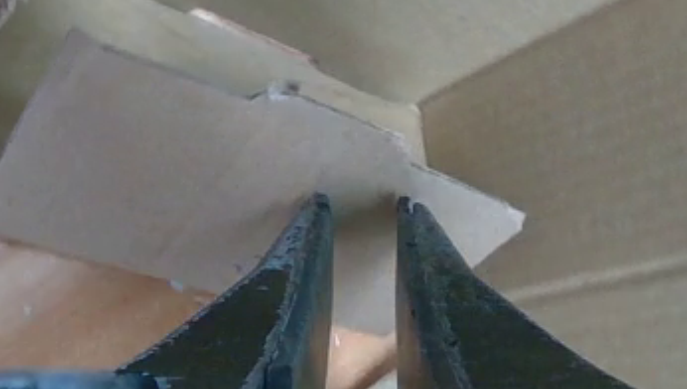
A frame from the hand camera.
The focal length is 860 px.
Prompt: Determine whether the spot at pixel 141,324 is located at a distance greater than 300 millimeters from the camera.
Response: No.

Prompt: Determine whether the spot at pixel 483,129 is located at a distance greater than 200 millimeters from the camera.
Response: No.

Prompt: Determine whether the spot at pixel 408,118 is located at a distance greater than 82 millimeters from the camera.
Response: Yes.

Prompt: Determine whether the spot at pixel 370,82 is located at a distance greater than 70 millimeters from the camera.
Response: Yes.

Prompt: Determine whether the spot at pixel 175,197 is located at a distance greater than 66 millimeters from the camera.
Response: Yes.

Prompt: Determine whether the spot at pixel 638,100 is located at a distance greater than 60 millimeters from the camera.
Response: Yes.

